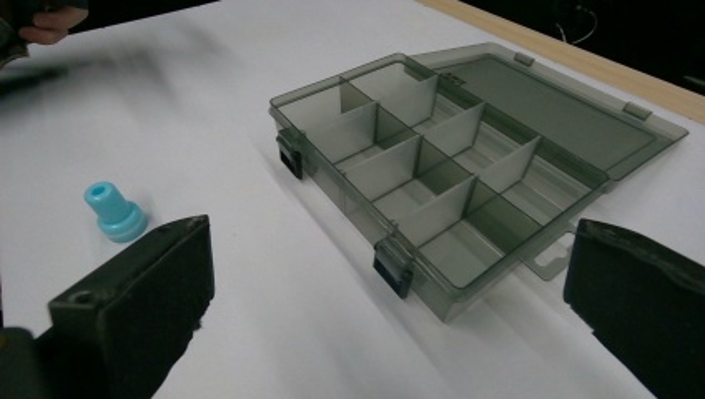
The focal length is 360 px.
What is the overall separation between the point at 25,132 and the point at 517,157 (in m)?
0.41

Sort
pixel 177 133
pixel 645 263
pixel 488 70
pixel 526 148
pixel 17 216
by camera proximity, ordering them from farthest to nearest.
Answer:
pixel 488 70 → pixel 177 133 → pixel 17 216 → pixel 526 148 → pixel 645 263

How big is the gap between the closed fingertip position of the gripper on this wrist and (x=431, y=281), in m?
0.08

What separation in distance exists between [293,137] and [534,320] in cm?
18.8

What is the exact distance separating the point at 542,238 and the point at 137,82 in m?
0.40

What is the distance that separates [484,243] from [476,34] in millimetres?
312

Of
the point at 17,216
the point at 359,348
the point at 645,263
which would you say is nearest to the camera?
the point at 645,263

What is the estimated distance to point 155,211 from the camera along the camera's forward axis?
0.847ft

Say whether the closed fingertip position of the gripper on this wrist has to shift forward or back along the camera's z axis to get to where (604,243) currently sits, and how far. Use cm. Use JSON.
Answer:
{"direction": "back", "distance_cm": 3.9}

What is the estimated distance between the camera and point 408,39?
0.43 meters

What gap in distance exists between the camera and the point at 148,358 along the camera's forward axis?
0.06m

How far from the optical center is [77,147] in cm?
30.9

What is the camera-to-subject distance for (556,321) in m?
0.20

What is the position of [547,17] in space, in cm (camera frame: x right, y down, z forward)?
(73.1, -67.9, 133.8)

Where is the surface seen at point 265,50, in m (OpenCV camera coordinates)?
(-0.101, -0.172, 0.418)

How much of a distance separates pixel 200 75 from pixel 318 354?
324mm

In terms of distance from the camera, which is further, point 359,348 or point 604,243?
point 359,348

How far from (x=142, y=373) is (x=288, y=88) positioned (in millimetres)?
333

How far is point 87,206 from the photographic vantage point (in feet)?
0.86

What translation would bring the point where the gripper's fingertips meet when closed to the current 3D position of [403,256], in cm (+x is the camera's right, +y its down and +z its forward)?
(1.8, 2.3, 7.6)

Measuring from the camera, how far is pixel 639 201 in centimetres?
25.2

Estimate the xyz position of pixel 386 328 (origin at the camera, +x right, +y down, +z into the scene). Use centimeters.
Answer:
(1.9, 7.0, 19.7)

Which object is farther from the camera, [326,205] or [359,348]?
[326,205]

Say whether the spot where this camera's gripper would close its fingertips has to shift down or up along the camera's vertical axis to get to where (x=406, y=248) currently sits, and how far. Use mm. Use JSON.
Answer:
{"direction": "down", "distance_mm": 19}

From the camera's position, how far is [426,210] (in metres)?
0.20

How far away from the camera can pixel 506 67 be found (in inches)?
14.54

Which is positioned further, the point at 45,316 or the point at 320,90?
the point at 320,90
